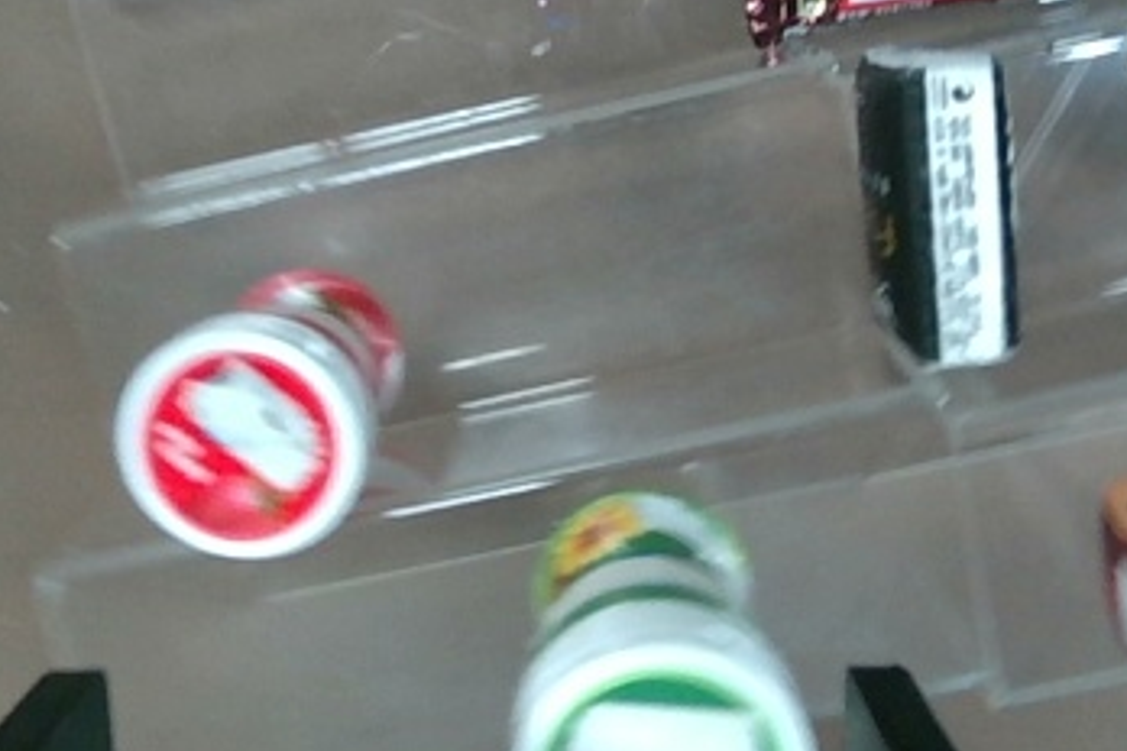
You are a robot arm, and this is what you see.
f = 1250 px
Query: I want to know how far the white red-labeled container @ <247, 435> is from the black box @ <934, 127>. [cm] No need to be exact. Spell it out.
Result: Seventeen centimetres.
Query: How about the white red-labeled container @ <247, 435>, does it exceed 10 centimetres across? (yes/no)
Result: No.
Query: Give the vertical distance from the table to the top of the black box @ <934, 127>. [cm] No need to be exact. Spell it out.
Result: Fourteen centimetres.
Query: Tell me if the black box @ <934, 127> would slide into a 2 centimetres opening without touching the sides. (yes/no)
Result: No.
